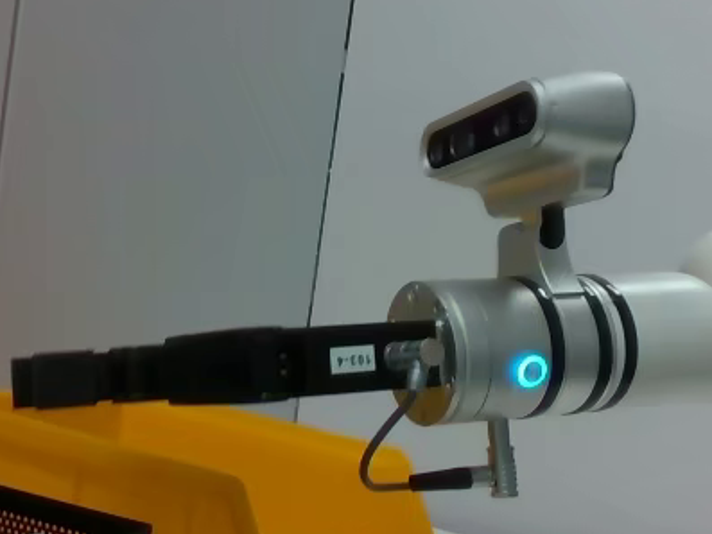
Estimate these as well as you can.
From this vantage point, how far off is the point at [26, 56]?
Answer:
Around 0.632 meters
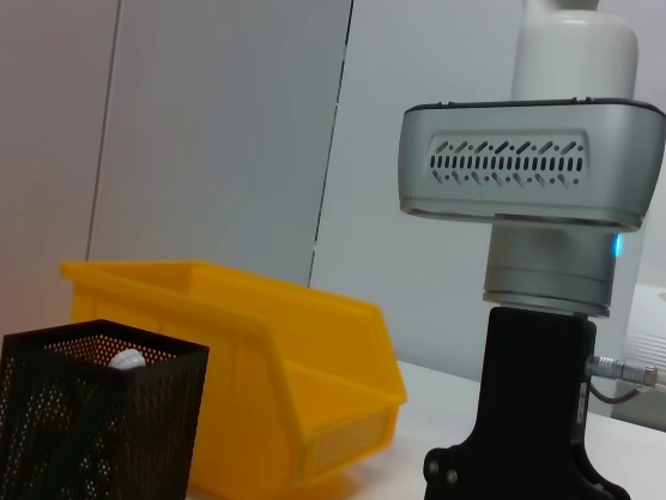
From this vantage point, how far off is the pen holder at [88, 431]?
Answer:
Around 0.333 meters
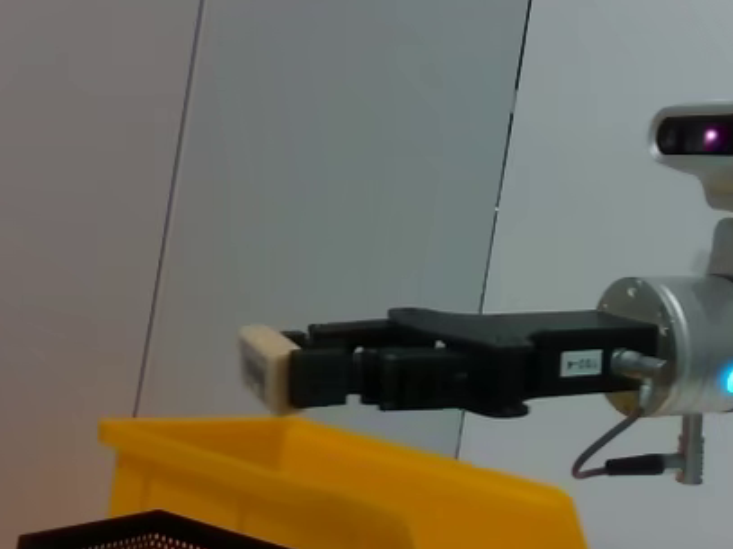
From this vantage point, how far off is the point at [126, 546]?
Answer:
Around 0.408 meters
